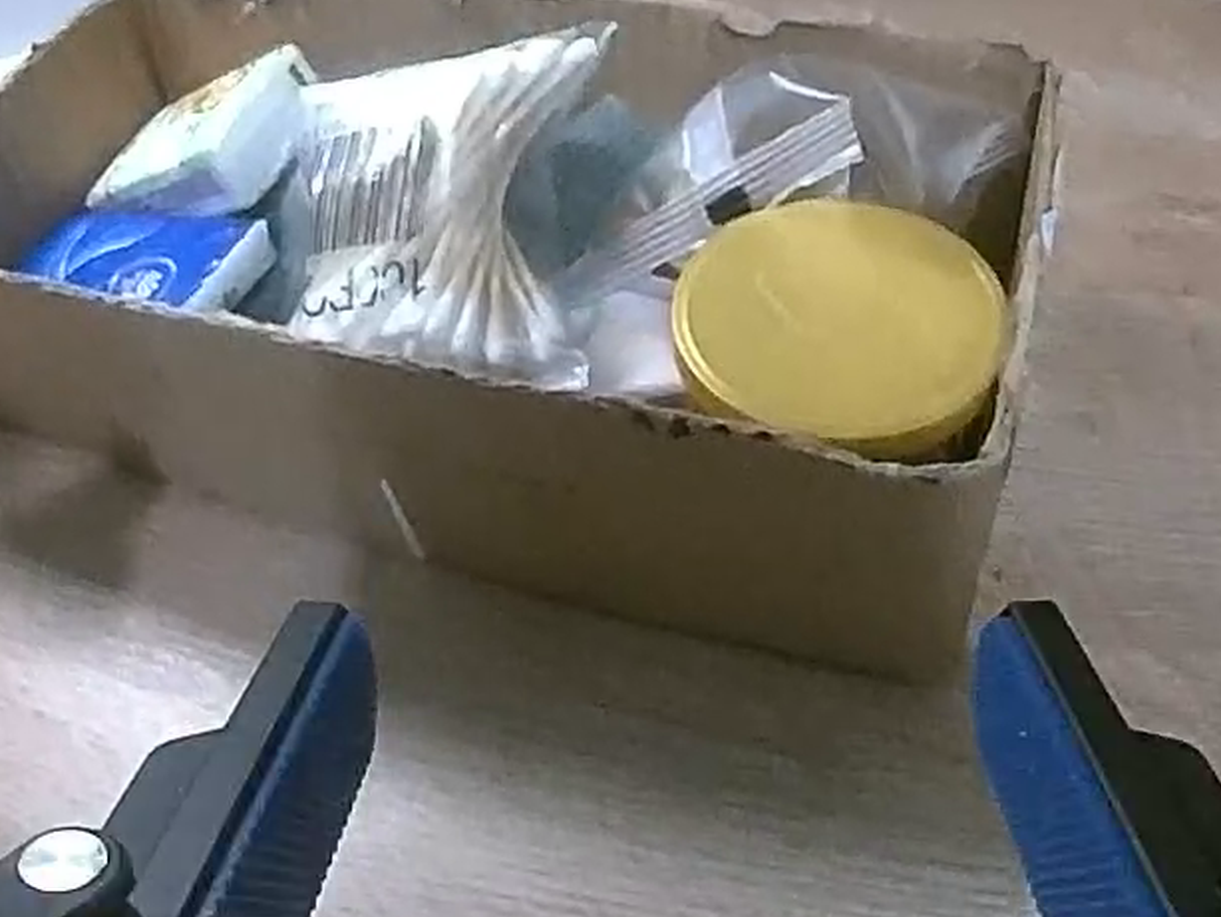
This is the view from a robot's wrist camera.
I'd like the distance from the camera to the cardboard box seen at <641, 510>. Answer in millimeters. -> 202mm.
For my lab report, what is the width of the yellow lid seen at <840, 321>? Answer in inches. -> 2.2in.
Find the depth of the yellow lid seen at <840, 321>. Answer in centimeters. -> 20.0cm.
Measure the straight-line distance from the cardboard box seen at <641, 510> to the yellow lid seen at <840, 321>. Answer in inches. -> 1.8in.
